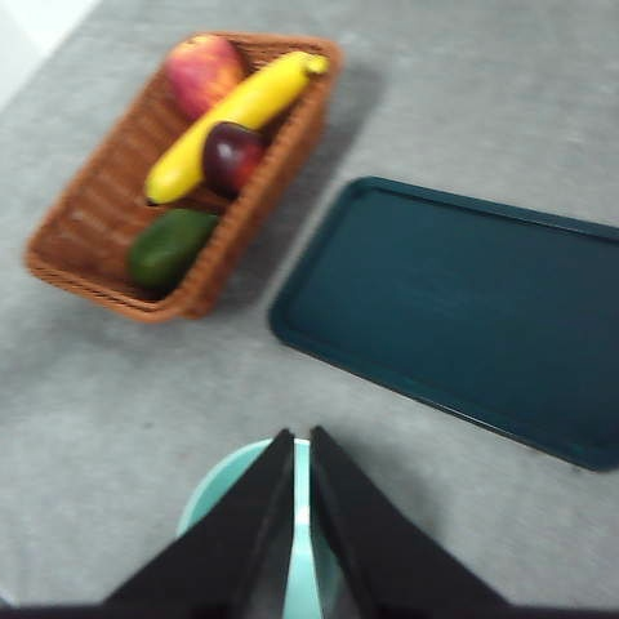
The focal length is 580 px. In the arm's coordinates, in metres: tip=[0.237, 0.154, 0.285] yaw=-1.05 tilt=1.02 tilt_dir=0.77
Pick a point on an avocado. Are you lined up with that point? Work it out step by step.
Avocado: pixel (169, 248)
Going straight down, the gripper lands at: (469, 609)
Error right in the picture: about -0.182 m
Error up in the picture: about 0.250 m
Picture right, in the arm's axes = (cos(yaw), sin(yaw)) = (cos(-1.05), sin(-1.05)) = (0.498, -0.867)
Picture up, in the arm's axes = (-sin(yaw), cos(yaw)) = (0.867, 0.498)
Move = error right * picture right + error up * picture up = -0.182 * (0.498, -0.867) + 0.250 * (0.867, 0.498) = (0.126, 0.282) m
Target = tip + move = (0.237, 0.154) + (0.126, 0.282) = (0.363, 0.436) m
Distance to move = sqrt(0.126^2 + 0.282^2) = 0.309 m
Lined up (within 0.02 m)? 0.309 >= 0.02, so no
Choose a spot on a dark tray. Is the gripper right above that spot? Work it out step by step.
Dark tray: pixel (495, 314)
Going straight down, the gripper lands at: (469, 609)
Error right in the picture: about 0.047 m
Error up in the picture: about 0.178 m
Picture right, in the arm's axes = (cos(yaw), sin(yaw)) = (cos(-1.05), sin(-1.05)) = (0.498, -0.867)
Picture up, in the arm's axes = (-sin(yaw), cos(yaw)) = (0.867, 0.498)
Move = error right * picture right + error up * picture up = 0.047 * (0.498, -0.867) + 0.178 * (0.867, 0.498) = (0.178, 0.048) m
Target = tip + move = (0.237, 0.154) + (0.178, 0.048) = (0.415, 0.202) m
Distance to move = sqrt(0.178^2 + 0.048^2) = 0.184 m
Lined up (within 0.02 m)? 0.184 >= 0.02, so no
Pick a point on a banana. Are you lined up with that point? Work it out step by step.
Banana: pixel (227, 114)
Going straight down, the gripper lands at: (469, 609)
Error right in the picture: about -0.135 m
Error up in the picture: about 0.376 m
Picture right, in the arm's axes = (cos(yaw), sin(yaw)) = (cos(-1.05), sin(-1.05)) = (0.498, -0.867)
Picture up, in the arm's axes = (-sin(yaw), cos(yaw)) = (0.867, 0.498)
Move = error right * picture right + error up * picture up = -0.135 * (0.498, -0.867) + 0.376 * (0.867, 0.498) = (0.259, 0.304) m
Target = tip + move = (0.237, 0.154) + (0.259, 0.304) = (0.496, 0.458) m
Distance to move = sqrt(0.259^2 + 0.304^2) = 0.399 m
Lined up (within 0.02 m)? 0.399 >= 0.02, so no
